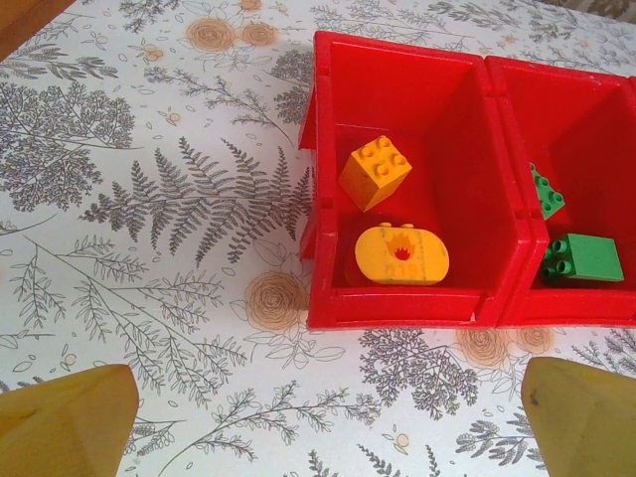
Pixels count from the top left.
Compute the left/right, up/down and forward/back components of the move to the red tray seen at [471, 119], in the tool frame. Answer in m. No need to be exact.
Right: 0.10 metres, then up: 0.03 metres, then forward: 0.20 metres.
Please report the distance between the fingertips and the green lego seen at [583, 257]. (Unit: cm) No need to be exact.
Approx. 26 centimetres.
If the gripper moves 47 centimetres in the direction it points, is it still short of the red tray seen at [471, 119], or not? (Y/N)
N.
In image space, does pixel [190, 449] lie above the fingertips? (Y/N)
N.
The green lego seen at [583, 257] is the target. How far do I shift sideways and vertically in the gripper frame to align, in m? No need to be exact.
Right: 0.18 metres, then down: 0.06 metres.
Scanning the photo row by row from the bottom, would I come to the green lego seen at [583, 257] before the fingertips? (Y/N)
N.
